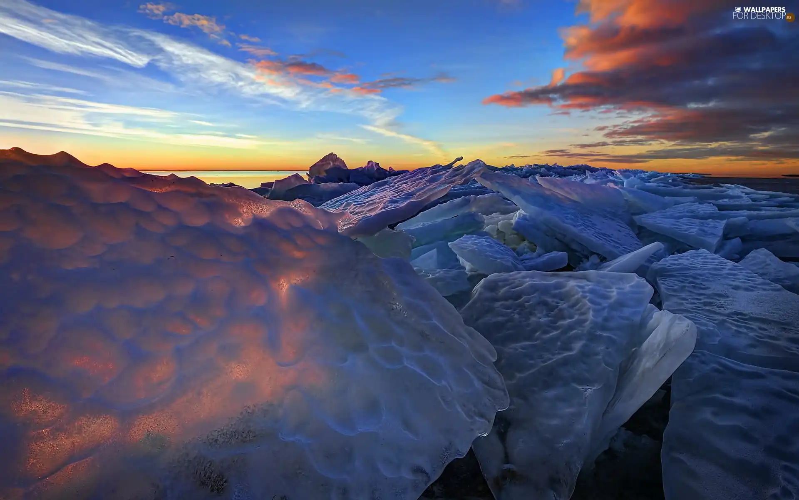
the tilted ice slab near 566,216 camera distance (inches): 120.8
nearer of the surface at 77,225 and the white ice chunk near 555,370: surface at 77,225
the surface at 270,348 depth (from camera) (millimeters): 1109
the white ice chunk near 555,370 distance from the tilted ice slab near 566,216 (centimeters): 180.1
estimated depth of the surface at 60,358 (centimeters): 99.4
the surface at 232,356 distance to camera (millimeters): 1082
